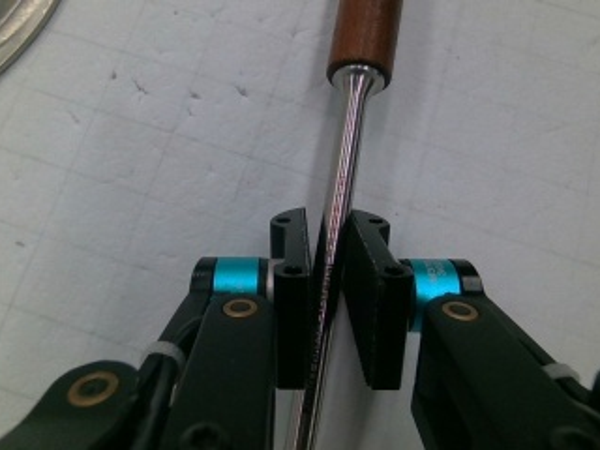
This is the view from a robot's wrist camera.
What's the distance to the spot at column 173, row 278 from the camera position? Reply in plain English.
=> The depth of the spot at column 173, row 278 is 10.9 cm.
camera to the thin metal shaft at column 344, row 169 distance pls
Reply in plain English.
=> The depth of the thin metal shaft at column 344, row 169 is 9.4 cm.
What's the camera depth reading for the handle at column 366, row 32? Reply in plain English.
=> The camera depth at the handle at column 366, row 32 is 9.6 cm.
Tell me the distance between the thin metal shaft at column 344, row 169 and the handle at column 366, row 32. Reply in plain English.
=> The thin metal shaft at column 344, row 169 and the handle at column 366, row 32 are 3.3 cm apart.
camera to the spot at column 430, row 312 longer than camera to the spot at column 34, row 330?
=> no
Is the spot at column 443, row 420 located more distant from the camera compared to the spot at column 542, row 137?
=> no
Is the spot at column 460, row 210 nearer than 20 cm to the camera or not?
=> yes
